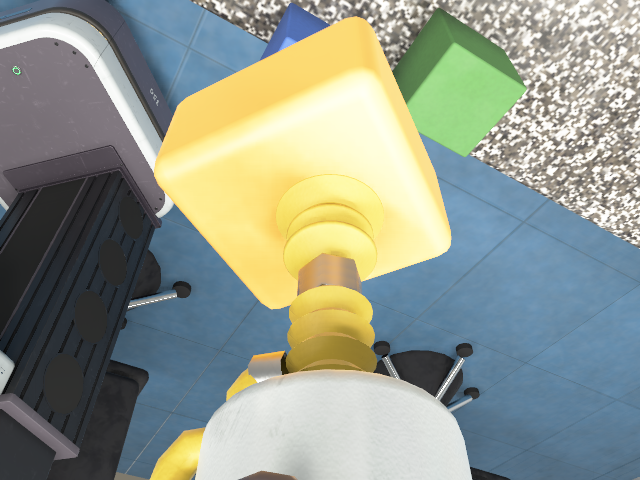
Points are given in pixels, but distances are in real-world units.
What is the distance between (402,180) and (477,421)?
2.877 m

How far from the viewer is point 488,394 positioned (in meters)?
2.555

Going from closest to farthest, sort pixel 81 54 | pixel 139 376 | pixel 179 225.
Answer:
pixel 81 54
pixel 139 376
pixel 179 225

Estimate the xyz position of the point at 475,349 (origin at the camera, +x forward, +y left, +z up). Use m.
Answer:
(2.315, -0.668, -0.470)

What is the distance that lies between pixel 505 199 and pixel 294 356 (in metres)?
1.783

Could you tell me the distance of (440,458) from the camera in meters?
0.067

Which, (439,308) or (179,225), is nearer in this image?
(179,225)

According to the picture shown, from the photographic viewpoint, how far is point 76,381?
1.051m

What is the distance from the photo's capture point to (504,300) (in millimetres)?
2099

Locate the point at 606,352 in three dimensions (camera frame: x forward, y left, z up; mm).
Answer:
(2327, -1237, -486)

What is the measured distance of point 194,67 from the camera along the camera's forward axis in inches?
57.38

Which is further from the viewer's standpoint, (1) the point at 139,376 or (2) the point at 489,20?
(1) the point at 139,376

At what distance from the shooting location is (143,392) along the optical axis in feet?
8.375

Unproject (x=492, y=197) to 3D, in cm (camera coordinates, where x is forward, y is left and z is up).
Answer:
(175.5, -56.2, 13.8)

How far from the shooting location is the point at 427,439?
0.068m

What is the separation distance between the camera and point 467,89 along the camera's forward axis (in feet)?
1.656

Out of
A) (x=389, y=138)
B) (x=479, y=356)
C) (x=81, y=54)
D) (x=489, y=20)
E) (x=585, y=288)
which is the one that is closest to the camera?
(x=389, y=138)

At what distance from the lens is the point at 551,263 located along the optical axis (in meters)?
1.960

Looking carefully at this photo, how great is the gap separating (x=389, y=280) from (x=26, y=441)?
1.349 metres

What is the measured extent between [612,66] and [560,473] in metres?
3.161

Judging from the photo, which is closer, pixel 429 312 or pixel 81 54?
pixel 81 54

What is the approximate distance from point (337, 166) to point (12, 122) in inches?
55.62

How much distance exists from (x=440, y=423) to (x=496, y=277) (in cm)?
204.6
